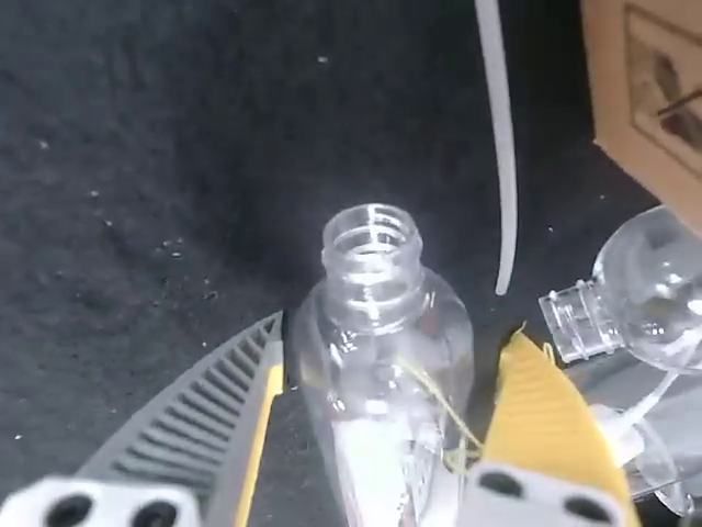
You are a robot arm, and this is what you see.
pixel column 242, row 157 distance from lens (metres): 0.105
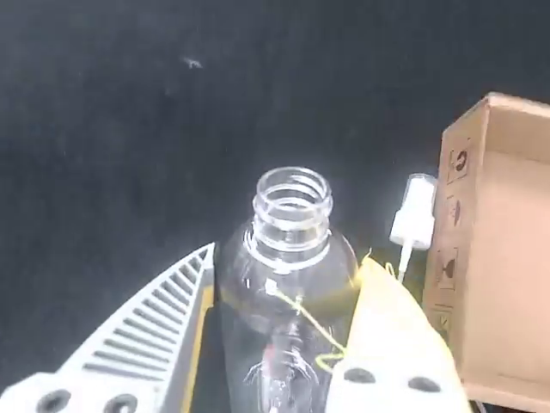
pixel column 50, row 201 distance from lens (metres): 0.242
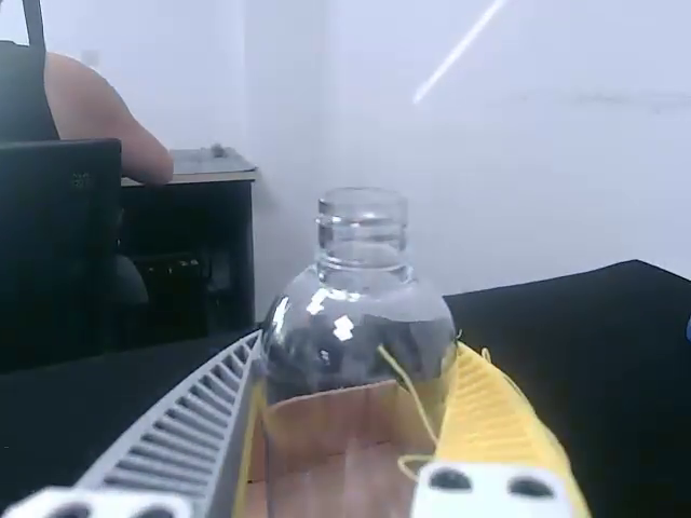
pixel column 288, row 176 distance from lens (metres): 1.740
